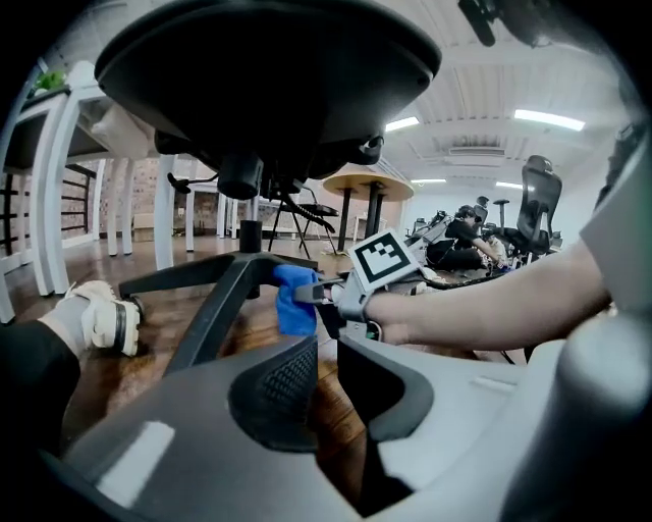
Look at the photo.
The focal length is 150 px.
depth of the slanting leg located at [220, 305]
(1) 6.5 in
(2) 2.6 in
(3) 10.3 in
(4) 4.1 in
(1)
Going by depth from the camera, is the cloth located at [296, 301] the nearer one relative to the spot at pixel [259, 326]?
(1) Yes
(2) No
(1)
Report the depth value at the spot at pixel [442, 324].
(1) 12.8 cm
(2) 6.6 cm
(1)
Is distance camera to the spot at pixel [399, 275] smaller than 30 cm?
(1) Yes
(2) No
(1)
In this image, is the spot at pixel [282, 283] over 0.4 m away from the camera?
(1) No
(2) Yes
(1)
